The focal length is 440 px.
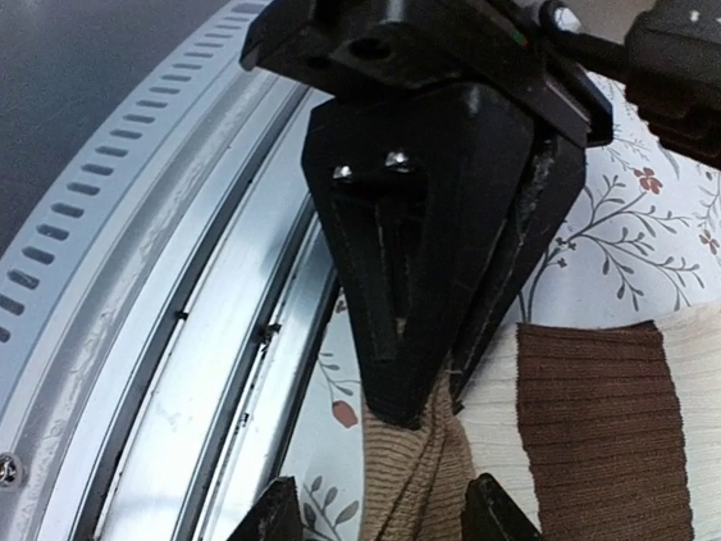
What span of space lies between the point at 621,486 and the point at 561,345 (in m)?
0.049

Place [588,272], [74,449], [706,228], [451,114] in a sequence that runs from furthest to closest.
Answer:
[706,228]
[588,272]
[74,449]
[451,114]

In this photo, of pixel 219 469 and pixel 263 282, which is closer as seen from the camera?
pixel 219 469

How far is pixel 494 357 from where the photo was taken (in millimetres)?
121

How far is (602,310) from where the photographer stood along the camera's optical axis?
0.144 metres

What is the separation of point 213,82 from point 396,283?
0.488 feet

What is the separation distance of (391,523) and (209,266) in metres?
0.098

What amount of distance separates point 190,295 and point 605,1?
14.1 centimetres

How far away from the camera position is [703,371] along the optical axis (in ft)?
0.410

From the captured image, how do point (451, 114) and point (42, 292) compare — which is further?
point (42, 292)

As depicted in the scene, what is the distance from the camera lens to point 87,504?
96mm

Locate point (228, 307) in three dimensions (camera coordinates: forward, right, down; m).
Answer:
(0.134, -0.042, 0.011)

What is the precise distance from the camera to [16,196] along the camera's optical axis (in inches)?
5.77

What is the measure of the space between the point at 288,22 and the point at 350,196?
0.048 metres

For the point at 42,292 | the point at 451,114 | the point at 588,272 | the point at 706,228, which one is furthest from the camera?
the point at 706,228

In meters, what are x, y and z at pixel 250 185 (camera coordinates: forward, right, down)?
(0.160, -0.042, -0.032)

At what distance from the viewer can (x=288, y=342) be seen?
0.129 metres

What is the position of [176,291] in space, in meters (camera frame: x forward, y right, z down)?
(0.134, -0.060, 0.007)

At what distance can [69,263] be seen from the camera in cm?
13.3

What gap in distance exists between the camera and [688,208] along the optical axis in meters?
0.182

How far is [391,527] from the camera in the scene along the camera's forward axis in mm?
85

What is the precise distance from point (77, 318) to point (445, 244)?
0.119 meters

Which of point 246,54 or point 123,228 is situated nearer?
point 246,54
